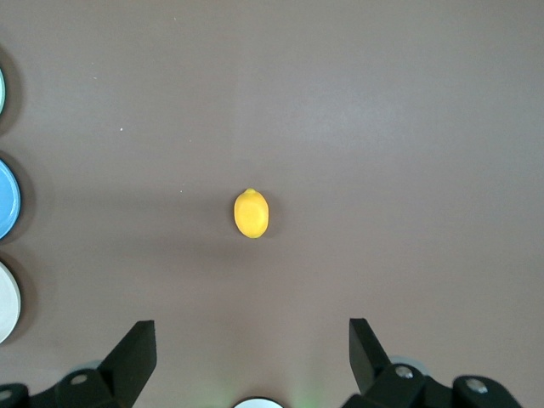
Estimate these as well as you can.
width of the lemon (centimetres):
6
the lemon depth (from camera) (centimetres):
59
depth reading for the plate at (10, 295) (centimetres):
65
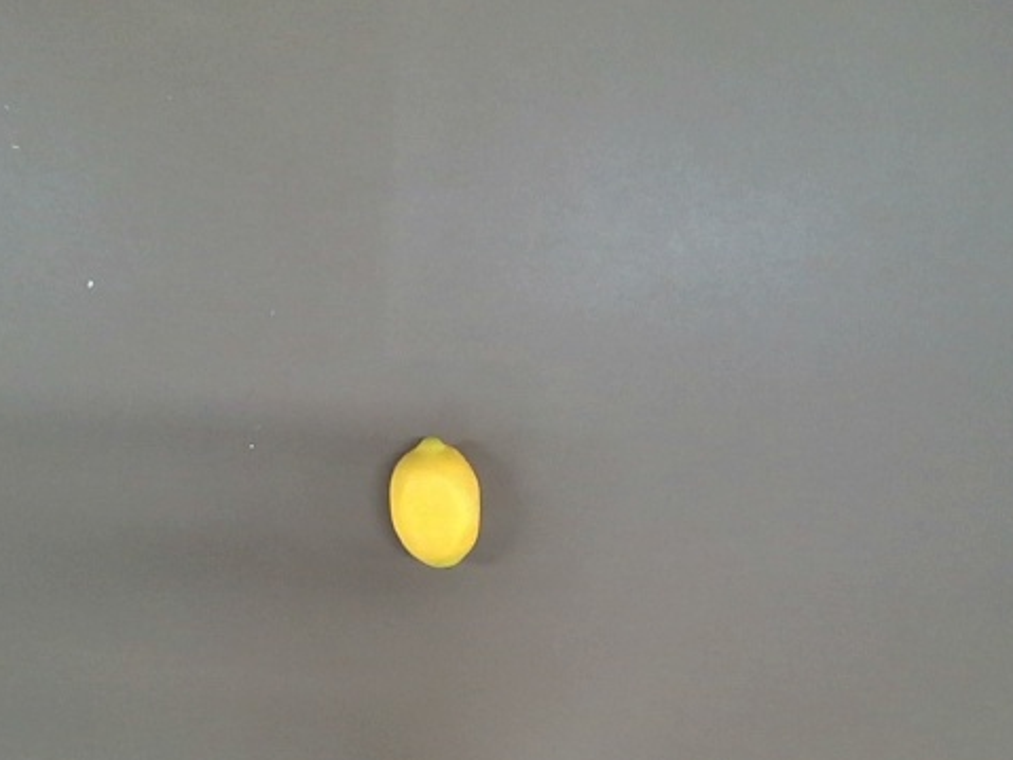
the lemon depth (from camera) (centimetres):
56
